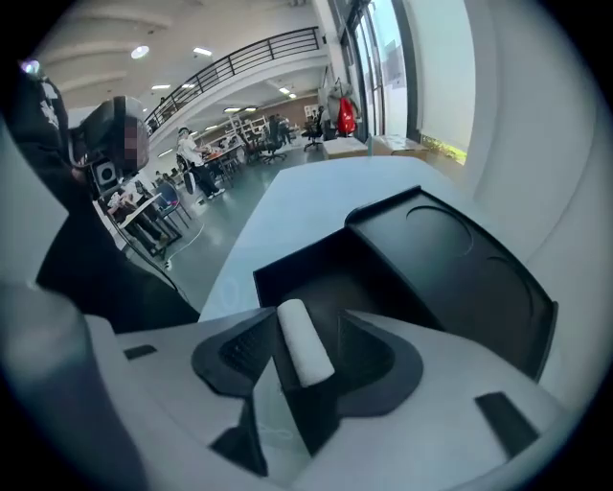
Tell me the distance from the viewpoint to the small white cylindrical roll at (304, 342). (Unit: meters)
Approx. 0.13 meters
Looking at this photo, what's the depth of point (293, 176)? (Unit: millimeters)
Approx. 502 millimeters
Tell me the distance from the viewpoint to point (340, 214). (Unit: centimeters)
Approx. 30 centimeters
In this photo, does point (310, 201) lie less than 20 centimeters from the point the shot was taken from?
No
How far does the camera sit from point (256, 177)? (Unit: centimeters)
Approx. 297 centimeters
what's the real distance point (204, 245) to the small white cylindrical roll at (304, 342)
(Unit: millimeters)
Approx. 2037 millimeters
